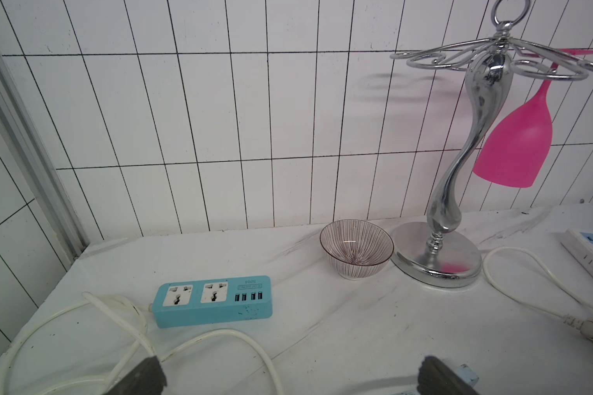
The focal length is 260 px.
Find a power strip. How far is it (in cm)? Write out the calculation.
Pixel: (217, 300)
Endpoints: (151, 306), (271, 296)
Size in pixels = √((271 - 151)² + (306 - 296)²) = 120 px
Actual size ≈ 15.5 cm
Distance from the camera = focal length × actual size / size in pixels = 260 × 15.5 / 120 = 33.6 cm
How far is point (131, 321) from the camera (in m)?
0.348
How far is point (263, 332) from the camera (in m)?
0.343
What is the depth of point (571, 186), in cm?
56.9
